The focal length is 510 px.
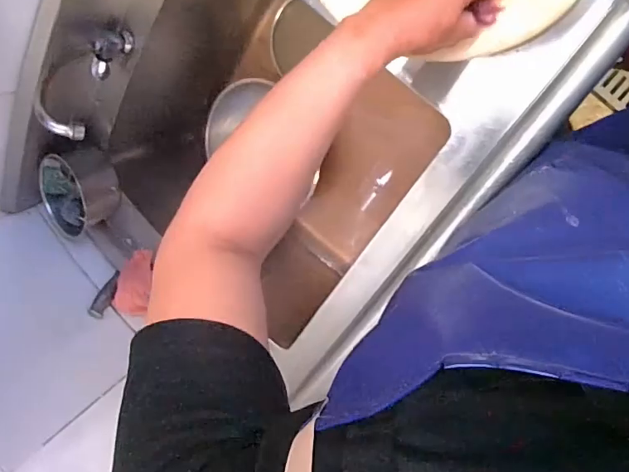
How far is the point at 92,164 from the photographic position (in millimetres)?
922

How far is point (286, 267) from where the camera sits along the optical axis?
104.4 centimetres

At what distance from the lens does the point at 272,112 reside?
0.399m

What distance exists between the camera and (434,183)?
2.171ft
